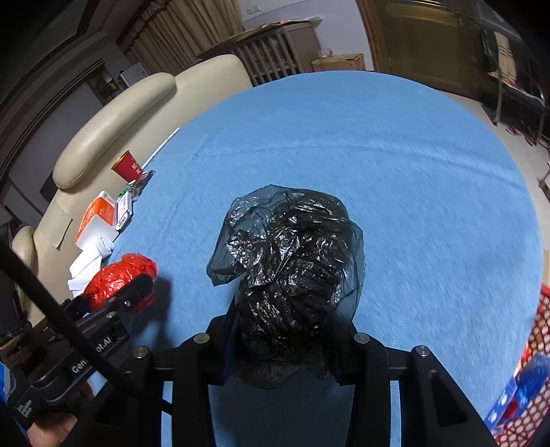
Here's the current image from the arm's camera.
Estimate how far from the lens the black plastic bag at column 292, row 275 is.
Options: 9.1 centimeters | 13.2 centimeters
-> 9.1 centimeters
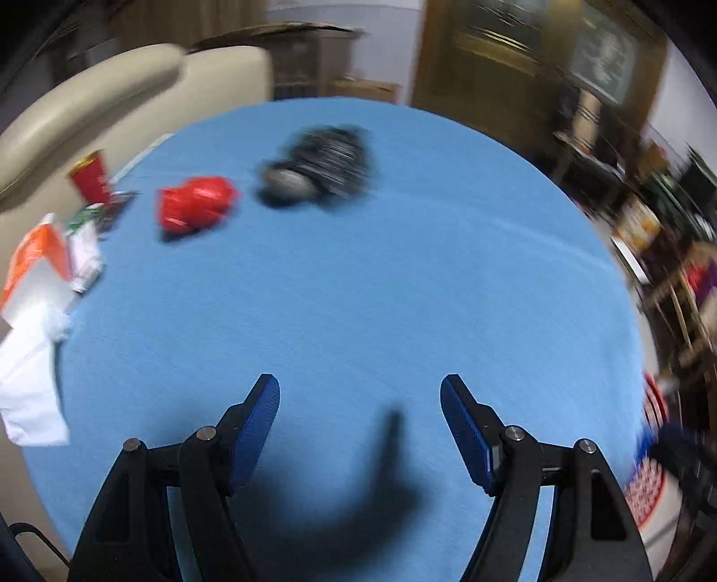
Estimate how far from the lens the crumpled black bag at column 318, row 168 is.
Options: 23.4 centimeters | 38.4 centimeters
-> 23.4 centimeters
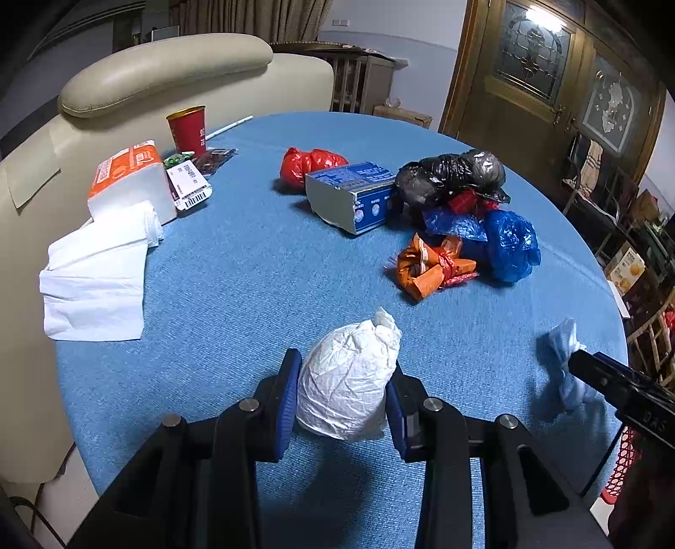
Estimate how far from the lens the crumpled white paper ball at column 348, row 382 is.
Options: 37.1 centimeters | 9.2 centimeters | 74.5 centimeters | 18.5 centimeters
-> 9.2 centimeters
